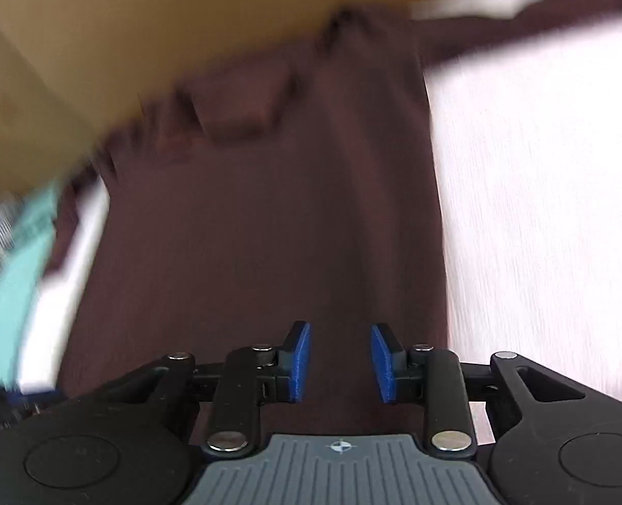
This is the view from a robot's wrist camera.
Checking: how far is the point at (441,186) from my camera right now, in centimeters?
about 21.9 cm
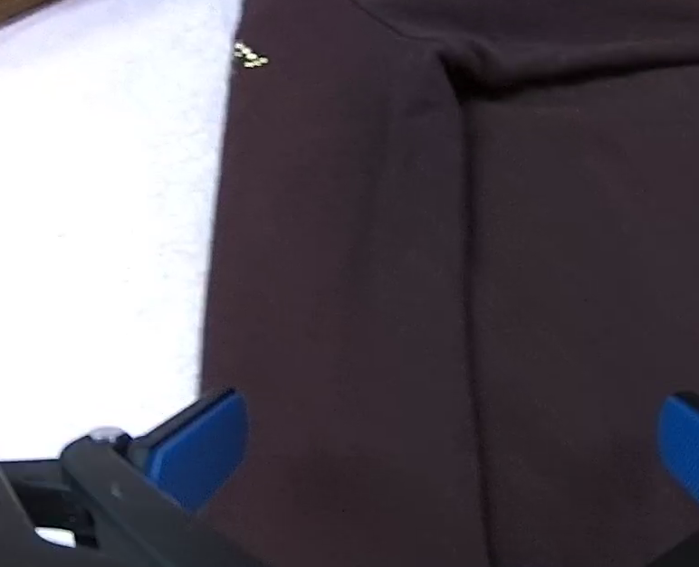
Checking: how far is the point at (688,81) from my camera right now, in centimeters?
about 19.2 cm
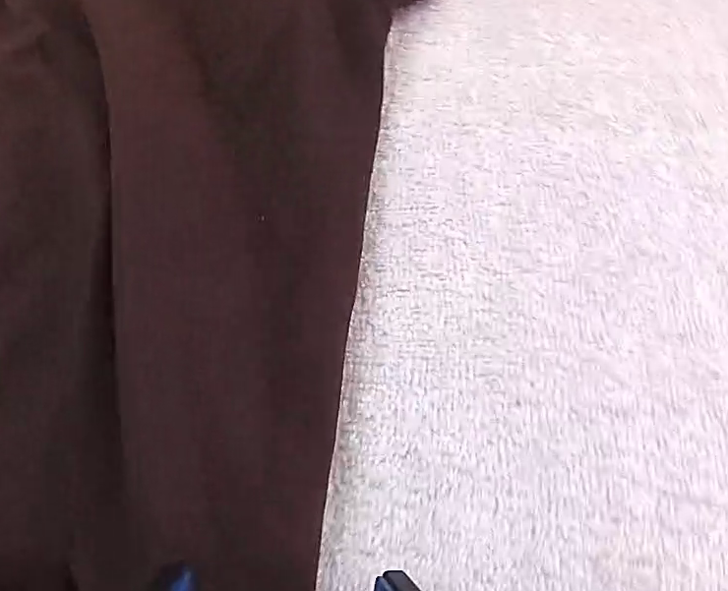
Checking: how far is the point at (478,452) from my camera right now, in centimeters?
about 19.8 cm
